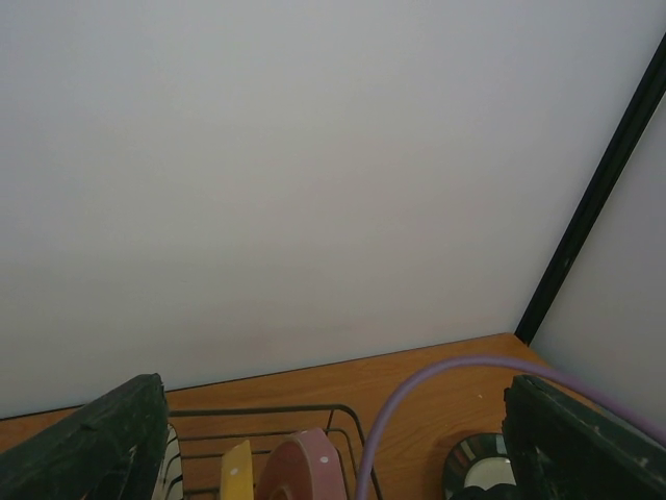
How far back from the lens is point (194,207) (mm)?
497mm
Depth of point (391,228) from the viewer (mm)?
632mm
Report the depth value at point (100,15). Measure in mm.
369mm
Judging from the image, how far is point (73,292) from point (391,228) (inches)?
17.3in
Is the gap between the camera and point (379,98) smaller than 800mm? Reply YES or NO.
YES
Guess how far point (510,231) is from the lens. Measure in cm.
74.2cm
